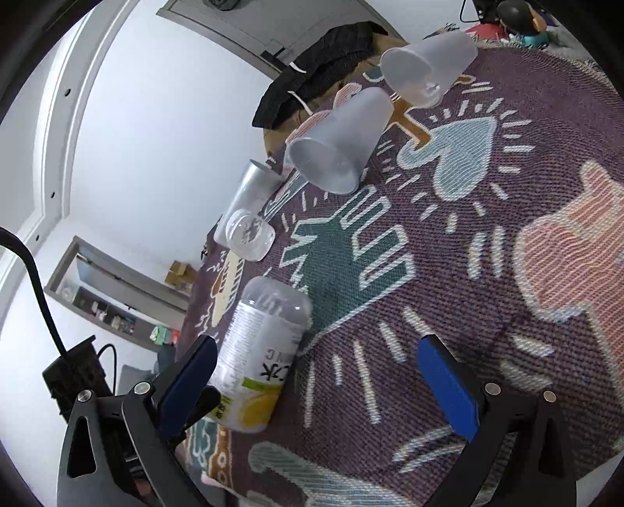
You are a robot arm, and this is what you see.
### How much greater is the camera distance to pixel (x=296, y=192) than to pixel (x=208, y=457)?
About 15.3 cm

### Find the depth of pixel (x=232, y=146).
About 157.2 cm

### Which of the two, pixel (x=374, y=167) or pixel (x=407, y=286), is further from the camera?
Pixel (x=374, y=167)

